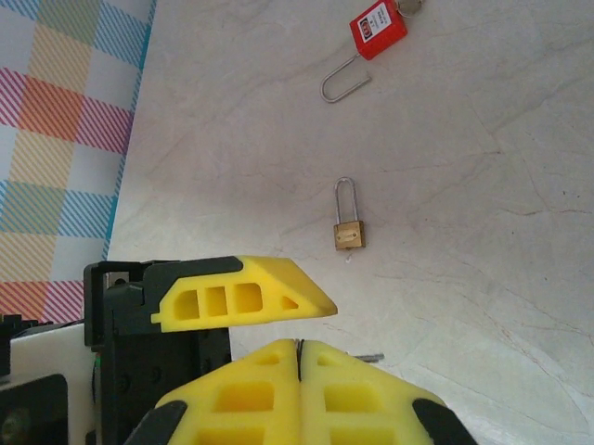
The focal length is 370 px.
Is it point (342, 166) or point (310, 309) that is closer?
point (310, 309)

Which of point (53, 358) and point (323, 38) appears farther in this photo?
point (323, 38)

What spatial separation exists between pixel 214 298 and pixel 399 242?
0.234 metres

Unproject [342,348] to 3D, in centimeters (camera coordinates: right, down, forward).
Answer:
(4.9, 12.2, 35.7)

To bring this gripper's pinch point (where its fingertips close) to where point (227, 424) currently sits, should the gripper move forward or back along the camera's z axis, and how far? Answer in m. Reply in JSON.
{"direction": "back", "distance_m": 0.035}

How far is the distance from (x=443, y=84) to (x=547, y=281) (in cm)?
18.2

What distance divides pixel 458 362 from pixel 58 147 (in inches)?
27.40

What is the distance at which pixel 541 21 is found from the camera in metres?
0.277

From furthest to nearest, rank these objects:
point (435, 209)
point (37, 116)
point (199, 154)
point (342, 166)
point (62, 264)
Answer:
point (62, 264) > point (37, 116) > point (199, 154) > point (342, 166) > point (435, 209)

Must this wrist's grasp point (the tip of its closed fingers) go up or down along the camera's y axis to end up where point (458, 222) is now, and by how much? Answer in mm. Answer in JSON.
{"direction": "up", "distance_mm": 36}

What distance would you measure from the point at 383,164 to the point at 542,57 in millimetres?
145

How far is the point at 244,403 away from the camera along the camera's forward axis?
73 millimetres

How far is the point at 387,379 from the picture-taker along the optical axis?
2.77 inches

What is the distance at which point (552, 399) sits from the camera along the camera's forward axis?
25.0 cm

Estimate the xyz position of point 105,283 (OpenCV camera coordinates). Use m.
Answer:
(-0.078, 0.025, 0.152)

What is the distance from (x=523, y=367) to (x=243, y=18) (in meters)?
0.518

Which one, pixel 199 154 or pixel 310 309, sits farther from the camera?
pixel 199 154

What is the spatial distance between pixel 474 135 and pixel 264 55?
29.1 centimetres

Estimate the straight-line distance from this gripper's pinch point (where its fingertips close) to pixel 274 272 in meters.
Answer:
0.044

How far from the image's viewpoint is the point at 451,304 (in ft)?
0.975

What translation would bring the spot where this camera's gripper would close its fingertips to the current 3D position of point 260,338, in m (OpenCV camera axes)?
(-0.039, 0.100, 0.333)

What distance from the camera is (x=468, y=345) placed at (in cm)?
28.7

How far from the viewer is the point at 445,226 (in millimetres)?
307

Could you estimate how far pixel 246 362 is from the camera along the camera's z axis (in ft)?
0.257

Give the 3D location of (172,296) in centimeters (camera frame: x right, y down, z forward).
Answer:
(-4.4, 2.7, 13.4)

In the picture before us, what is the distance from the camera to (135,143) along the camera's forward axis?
2.190 ft

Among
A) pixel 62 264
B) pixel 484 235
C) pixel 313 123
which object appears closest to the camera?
pixel 484 235
